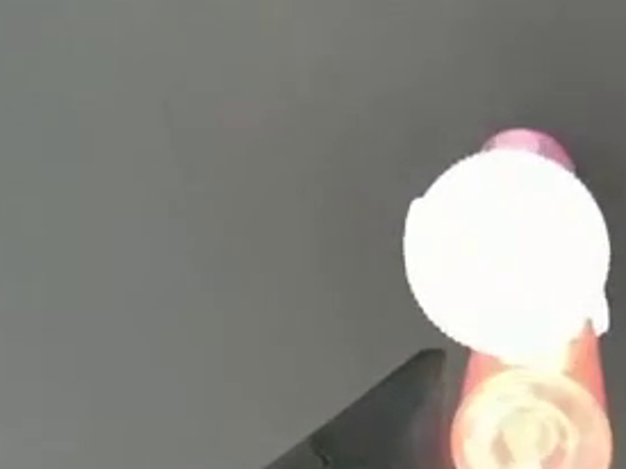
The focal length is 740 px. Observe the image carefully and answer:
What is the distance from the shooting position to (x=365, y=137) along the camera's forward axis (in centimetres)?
15.9

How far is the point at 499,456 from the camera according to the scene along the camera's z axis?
3.82 inches

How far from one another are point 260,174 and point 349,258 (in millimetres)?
27

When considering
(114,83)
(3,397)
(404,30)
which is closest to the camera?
(404,30)

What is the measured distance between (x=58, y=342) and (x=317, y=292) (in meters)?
0.066

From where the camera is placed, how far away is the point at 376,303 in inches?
6.57

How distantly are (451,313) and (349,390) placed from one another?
0.079 metres

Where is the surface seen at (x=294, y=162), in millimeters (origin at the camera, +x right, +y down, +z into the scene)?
(-3, -15, 165)

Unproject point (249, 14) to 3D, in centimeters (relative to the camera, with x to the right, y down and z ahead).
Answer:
(-1.2, -4.5, 16.0)

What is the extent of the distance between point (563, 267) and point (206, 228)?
9.9 centimetres

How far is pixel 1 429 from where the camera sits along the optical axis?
0.204 m

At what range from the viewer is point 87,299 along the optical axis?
0.188m

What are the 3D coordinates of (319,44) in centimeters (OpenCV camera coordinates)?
(0.2, -3.9, 15.7)

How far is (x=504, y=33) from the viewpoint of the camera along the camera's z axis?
14.5 cm

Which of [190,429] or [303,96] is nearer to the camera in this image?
[303,96]

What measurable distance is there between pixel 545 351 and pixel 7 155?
5.35 inches

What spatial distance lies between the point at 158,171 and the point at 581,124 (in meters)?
0.093

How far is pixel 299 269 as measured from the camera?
17.1 cm

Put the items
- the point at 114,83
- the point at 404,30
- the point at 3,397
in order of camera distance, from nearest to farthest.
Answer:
the point at 404,30 < the point at 114,83 < the point at 3,397

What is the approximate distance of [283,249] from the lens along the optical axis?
0.171m

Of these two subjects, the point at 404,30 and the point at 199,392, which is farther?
the point at 199,392

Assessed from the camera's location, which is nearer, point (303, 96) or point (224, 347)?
point (303, 96)

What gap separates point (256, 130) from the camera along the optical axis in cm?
16.6
